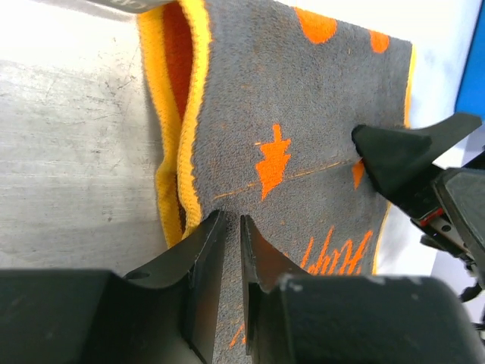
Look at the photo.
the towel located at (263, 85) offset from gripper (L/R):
0.015 m right
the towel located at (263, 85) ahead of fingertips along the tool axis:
0.050 m
